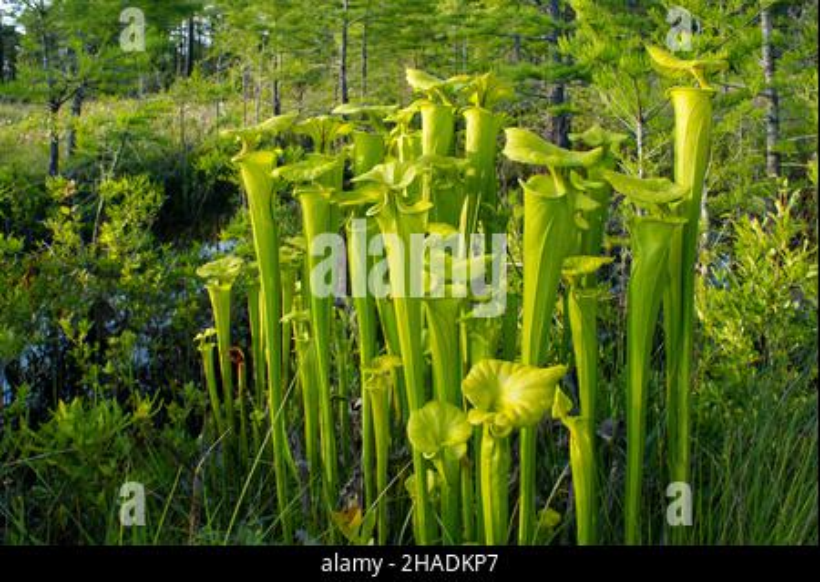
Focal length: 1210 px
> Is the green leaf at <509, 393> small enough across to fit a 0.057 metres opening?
No.
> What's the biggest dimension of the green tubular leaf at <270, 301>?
0.58 metres.
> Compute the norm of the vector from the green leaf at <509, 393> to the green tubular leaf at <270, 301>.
0.52 metres.
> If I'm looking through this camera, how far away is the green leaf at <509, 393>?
1.46 metres.
